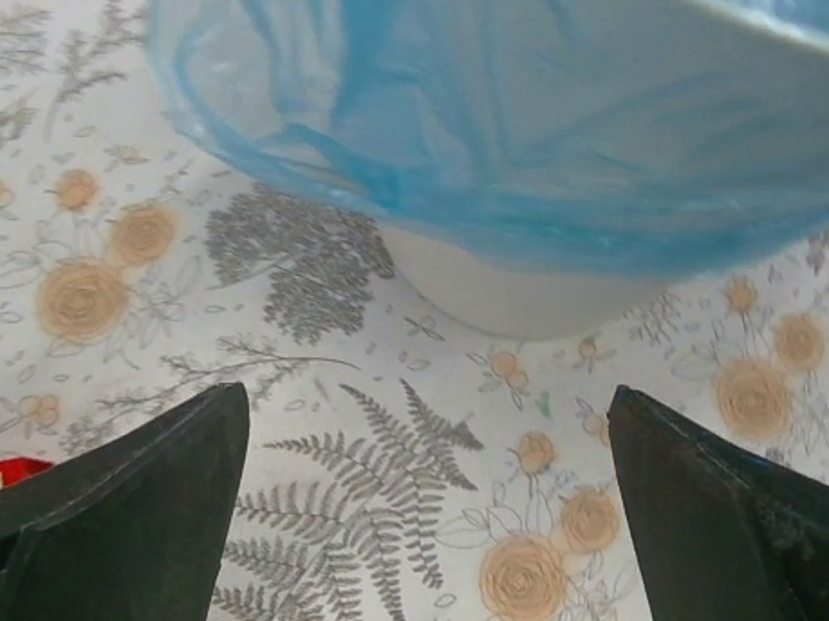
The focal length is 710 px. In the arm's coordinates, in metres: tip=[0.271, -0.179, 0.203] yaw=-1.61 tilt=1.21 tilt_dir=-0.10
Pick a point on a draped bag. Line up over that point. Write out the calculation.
Draped bag: at (468, 96)
Where the gripper would land: (374, 486)
Error right in the image ≈ 0.006 m
Error up in the image ≈ 0.065 m
Image right, in the arm's axes = (cos(yaw), sin(yaw)) = (cos(-1.61), sin(-1.61)) = (-0.039, -0.999)
Image up, in the arm's axes = (-sin(yaw), cos(yaw)) = (0.999, -0.039)
Move = error right · image right + error up · image up = 0.006 · (-0.039, -0.999) + 0.065 · (0.999, -0.039) = (0.065, -0.009) m
Goal = tip + move = (0.271, -0.179) + (0.065, -0.009) = (0.336, -0.188) m
Distance to move = √(0.065² + (-0.009)²) = 0.066 m
Lined up before moving (within 0.02 m)? 0.066 ≥ 0.02, so no
